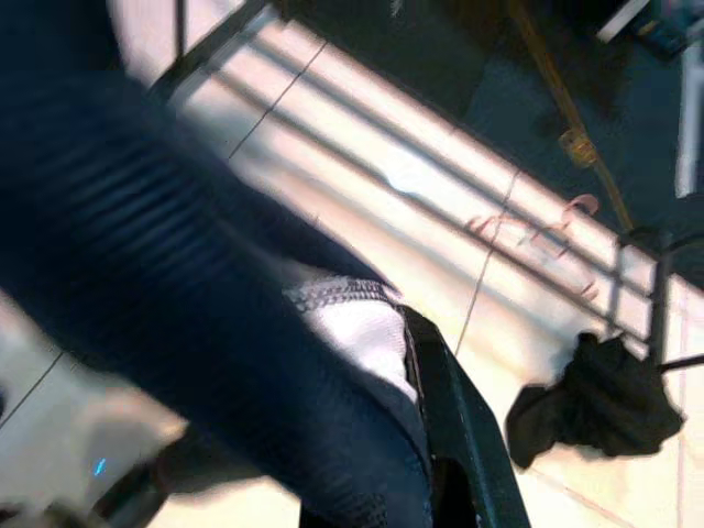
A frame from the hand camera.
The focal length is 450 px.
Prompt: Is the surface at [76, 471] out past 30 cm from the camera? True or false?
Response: True

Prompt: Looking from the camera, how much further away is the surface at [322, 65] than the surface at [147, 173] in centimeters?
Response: About 87.5 cm

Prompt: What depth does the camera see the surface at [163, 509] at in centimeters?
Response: About 57.7 cm

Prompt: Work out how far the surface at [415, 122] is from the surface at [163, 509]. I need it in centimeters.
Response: About 84.0 cm

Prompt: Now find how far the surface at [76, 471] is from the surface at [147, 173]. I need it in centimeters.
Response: About 65.1 cm

